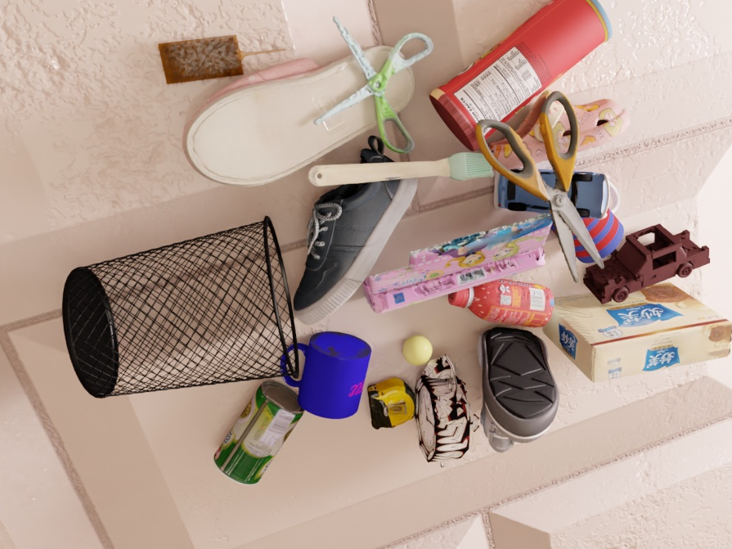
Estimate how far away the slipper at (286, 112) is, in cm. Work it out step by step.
Opposite edges: (187, 157), (414, 81)
Actual size parallel to the image plane ≈ 27.0 cm
Apparent size = √((414 - 187)² + (157 - 81)²) = 239 px
Focal length ≈ 750 px
Distance = focal length × actual size / apparent size = 750 × 27.0 / 239 = 84.7 cm
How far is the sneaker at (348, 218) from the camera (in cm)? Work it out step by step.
Opposite edges: (389, 158), (295, 317)
Actual size parallel to the image plane ≈ 21.9 cm
Apparent size = √((389 - 295)² + (317 - 158)²) = 185 px
Distance = focal length × actual size / apparent size = 750 × 21.9 / 185 = 88.8 cm
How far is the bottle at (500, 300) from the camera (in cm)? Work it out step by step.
Opposite edges: (448, 294), (552, 310)
Actual size parallel to the image plane ≈ 14.1 cm
Apparent size = √((552 - 448)² + (310 - 294)²) = 105 px
Distance = focal length × actual size / apparent size = 750 × 14.1 / 105 = 100.7 cm
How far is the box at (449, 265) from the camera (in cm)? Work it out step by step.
Opposite edges: (363, 291), (547, 239)
Actual size parallel to the image plane ≈ 23.4 cm
Apparent size = √((547 - 363)² + (291 - 239)²) = 191 px
Distance = focal length × actual size / apparent size = 750 × 23.4 / 191 = 91.9 cm
